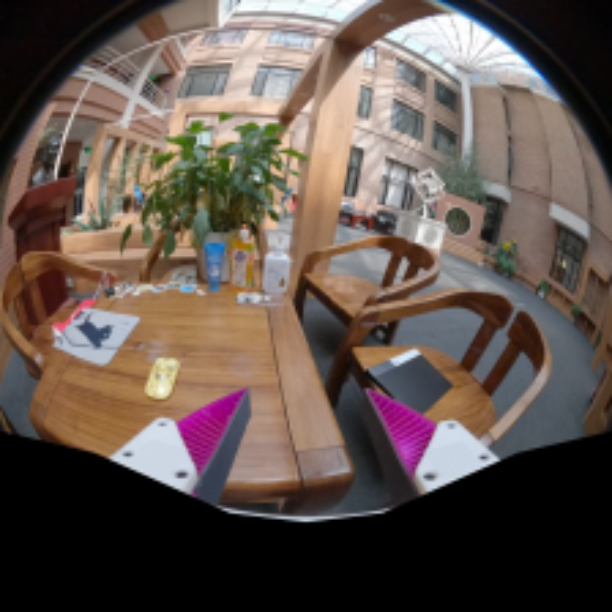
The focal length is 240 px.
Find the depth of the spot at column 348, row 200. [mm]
6668 mm
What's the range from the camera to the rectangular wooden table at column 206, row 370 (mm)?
438 mm
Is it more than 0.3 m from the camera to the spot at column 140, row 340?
yes
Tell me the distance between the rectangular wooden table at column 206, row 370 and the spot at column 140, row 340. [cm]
19.9 cm
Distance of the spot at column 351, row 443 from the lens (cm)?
97.1 cm
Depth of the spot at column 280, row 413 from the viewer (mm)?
381 mm
